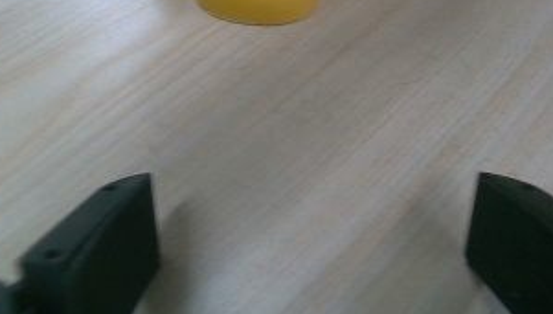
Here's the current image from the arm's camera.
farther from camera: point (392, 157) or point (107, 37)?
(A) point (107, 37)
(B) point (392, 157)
A
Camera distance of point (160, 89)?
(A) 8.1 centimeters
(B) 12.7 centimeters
B
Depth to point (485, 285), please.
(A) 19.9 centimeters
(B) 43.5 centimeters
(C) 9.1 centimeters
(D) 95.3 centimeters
C
